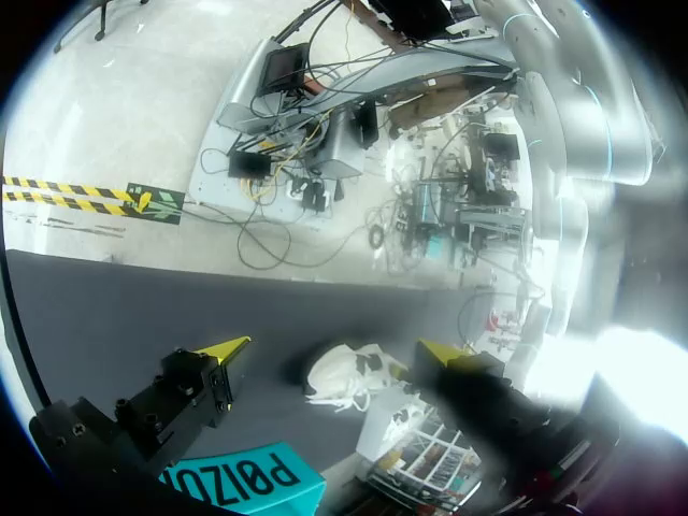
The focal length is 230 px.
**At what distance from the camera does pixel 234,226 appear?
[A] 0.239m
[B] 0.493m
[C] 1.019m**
C

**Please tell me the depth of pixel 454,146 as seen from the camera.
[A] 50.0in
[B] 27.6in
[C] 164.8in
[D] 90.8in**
D

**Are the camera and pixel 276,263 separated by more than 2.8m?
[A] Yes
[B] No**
B

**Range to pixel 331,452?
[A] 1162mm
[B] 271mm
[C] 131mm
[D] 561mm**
D

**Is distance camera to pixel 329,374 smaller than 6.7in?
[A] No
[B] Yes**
A

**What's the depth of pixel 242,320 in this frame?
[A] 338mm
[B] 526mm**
A

